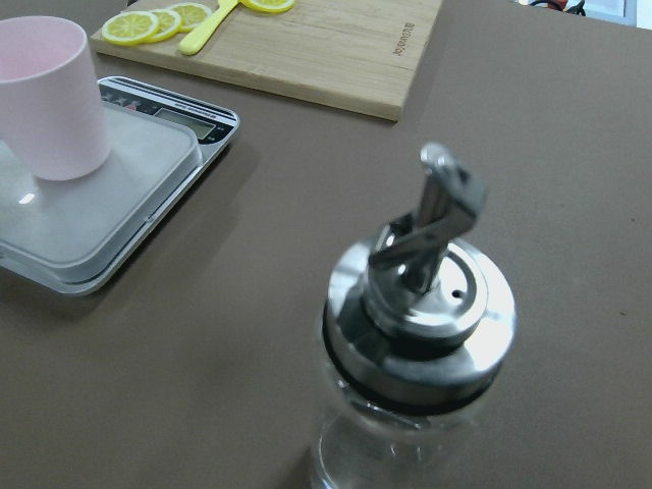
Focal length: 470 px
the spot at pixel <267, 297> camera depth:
31.6 cm
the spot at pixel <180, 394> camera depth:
27.3 cm
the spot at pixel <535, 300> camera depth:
32.3 cm
